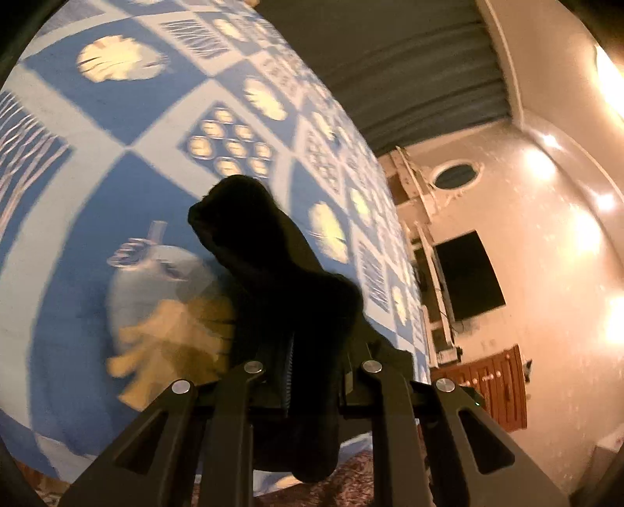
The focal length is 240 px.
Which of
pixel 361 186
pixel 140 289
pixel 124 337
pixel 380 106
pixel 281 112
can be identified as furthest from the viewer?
pixel 380 106

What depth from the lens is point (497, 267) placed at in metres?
1.908

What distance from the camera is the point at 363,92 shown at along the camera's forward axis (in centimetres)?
239.8

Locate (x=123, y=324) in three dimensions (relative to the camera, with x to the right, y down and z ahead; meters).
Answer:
(-0.130, 0.043, 0.122)

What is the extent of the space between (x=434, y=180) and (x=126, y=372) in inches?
138.78

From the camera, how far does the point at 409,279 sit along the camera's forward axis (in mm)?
1064

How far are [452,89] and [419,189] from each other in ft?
5.443

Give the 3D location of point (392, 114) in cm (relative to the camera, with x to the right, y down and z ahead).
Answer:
(107.2, -196.8, 265.2)

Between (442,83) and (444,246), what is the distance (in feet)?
7.301

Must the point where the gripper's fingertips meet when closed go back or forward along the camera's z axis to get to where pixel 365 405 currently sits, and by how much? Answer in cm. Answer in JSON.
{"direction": "back", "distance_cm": 6.6}

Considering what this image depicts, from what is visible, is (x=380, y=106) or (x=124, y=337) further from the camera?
(x=380, y=106)

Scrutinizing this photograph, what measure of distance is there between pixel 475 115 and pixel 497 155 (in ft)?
2.281

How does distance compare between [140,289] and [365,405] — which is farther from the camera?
[140,289]

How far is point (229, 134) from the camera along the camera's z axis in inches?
11.63

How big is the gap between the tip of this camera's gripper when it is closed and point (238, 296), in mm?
116

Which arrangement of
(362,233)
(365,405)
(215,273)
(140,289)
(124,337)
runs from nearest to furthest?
1. (365,405)
2. (124,337)
3. (140,289)
4. (215,273)
5. (362,233)

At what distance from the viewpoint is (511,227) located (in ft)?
6.395

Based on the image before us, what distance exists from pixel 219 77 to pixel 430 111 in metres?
3.339

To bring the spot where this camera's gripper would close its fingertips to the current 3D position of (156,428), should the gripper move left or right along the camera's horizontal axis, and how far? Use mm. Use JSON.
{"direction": "left", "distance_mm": 46}

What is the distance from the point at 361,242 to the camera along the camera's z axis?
614 mm

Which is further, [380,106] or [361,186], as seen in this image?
[380,106]

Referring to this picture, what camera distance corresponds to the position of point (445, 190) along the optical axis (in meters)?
2.659

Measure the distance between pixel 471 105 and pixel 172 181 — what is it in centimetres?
387.8

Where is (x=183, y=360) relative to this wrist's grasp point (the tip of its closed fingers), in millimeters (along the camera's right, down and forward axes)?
(-98, 40, 21)

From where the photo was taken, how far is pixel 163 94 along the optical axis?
0.202 metres

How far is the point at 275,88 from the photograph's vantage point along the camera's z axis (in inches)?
20.25

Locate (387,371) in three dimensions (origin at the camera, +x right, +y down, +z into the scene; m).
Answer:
(0.026, 0.038, 0.074)
